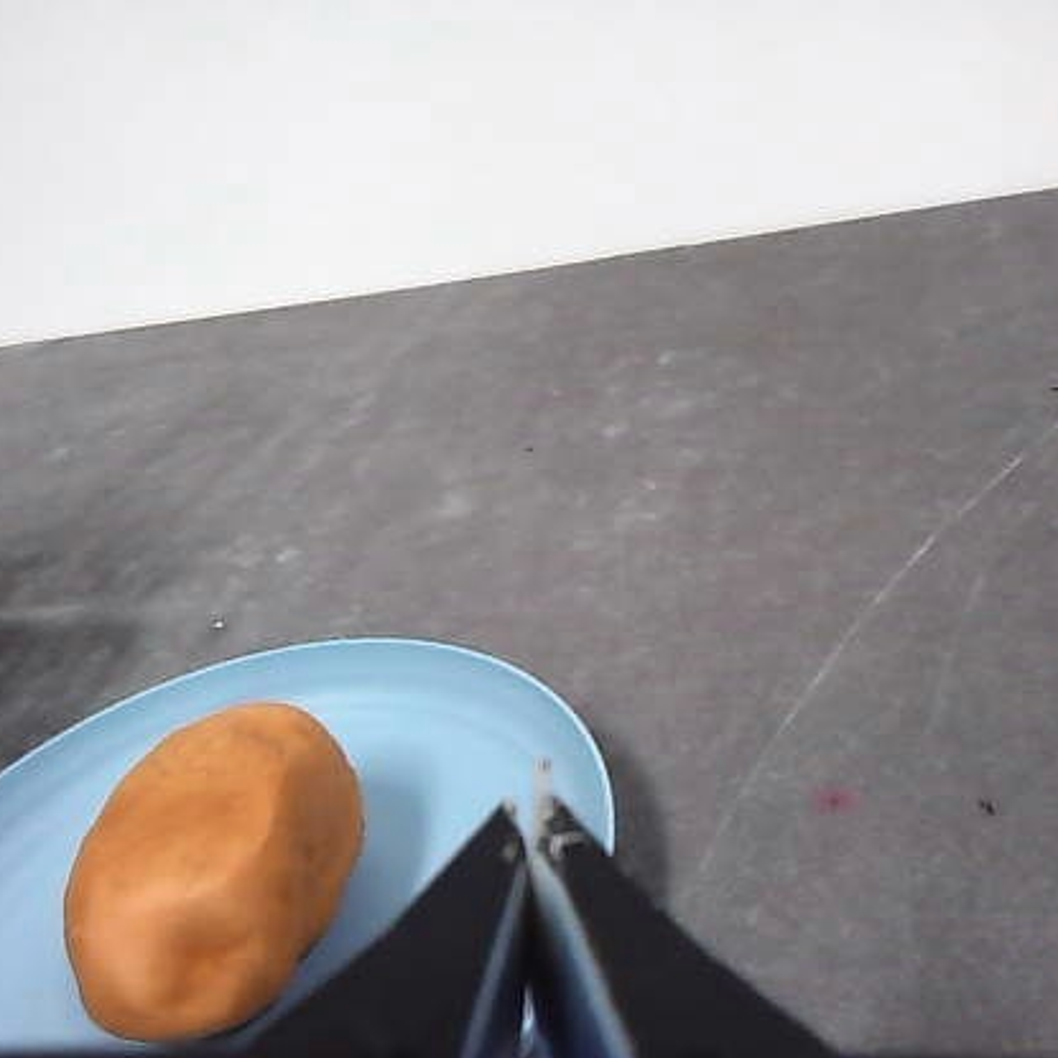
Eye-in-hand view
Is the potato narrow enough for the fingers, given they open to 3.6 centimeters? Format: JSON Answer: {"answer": false}
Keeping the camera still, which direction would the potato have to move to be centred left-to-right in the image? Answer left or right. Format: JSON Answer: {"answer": "right"}
